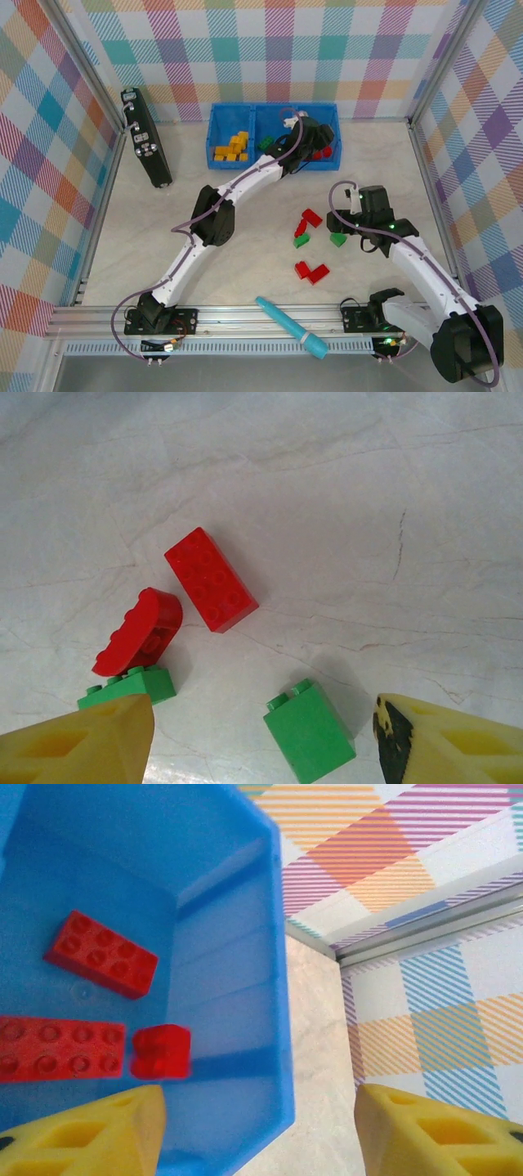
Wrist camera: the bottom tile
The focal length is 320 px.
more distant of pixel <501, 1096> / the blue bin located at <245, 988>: pixel <501, 1096>
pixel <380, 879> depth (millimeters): 398
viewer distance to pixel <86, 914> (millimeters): 223
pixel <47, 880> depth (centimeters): 20.9
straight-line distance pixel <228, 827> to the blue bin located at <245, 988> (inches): 4.5
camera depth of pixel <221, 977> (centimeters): 22.0
